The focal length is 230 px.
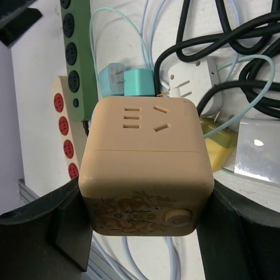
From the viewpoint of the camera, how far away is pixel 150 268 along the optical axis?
1.166ft

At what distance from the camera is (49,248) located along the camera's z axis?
0.236 feet

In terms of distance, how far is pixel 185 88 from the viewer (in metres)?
0.24

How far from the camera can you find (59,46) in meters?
0.46

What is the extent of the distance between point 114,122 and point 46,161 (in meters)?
0.55

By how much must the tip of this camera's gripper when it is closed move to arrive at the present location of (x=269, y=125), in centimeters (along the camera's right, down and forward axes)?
(10.1, -3.2, 3.2)

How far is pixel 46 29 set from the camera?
496mm

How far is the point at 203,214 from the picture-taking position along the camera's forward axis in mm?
110

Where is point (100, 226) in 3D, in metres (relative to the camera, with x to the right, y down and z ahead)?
(-0.020, 0.042, 0.112)

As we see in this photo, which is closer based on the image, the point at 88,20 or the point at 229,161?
the point at 229,161

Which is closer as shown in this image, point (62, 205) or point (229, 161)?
point (62, 205)

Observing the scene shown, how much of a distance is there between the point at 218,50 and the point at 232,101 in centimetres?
5.3

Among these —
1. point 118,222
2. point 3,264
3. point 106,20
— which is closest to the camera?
point 3,264

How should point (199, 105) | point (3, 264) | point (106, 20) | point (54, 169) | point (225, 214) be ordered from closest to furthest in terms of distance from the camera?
point (3, 264)
point (225, 214)
point (199, 105)
point (106, 20)
point (54, 169)

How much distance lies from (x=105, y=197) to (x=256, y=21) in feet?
0.58

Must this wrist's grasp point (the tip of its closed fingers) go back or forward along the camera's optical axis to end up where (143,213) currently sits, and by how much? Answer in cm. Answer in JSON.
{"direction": "back", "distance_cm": 4.6}

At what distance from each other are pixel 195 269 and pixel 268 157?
190 millimetres

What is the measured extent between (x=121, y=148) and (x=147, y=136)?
0.53 inches

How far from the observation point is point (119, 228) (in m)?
0.11

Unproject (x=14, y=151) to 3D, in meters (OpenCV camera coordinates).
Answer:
(-0.411, 0.039, 0.758)

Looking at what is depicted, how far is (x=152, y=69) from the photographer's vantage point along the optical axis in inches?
11.63

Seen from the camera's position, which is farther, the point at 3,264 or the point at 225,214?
the point at 225,214

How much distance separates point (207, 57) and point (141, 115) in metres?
0.15

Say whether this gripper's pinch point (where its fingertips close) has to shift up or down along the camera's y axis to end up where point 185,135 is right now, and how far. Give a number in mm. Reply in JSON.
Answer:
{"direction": "up", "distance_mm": 22}

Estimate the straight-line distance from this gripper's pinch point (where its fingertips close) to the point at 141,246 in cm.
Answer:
26.2

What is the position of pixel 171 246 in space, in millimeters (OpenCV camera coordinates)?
(43, 147, 311)

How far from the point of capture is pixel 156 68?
10.80 inches
